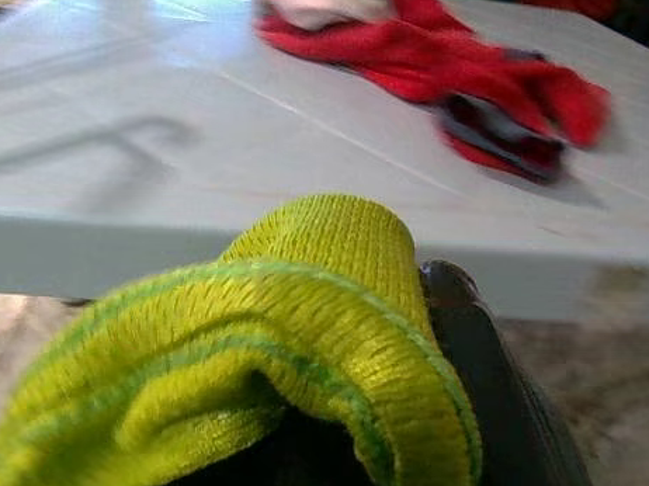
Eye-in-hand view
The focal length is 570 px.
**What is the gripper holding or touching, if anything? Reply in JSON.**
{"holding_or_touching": "yellow-green knit fabric"}

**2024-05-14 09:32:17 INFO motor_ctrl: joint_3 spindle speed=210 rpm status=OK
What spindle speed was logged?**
The logged spindle speed was 210 rpm.

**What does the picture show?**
The picture shows a yellow-green knit item at the gripper in front of a pale table with a red and dark grey cloth item on it.

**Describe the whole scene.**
A yellow-green knit fabric item with green stitching is bunched up in the foreground, next to a dark gripper part. Behind it is a pale tabletop with a crumpled red and dark grey cloth item near the far side. A shadow falls across the left of the table, and the image is somewhat blurry.

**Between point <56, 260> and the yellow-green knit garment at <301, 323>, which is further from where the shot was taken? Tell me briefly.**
Probably point <56, 260>.

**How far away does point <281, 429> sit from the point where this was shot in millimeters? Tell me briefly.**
Estimated at 58 mm.

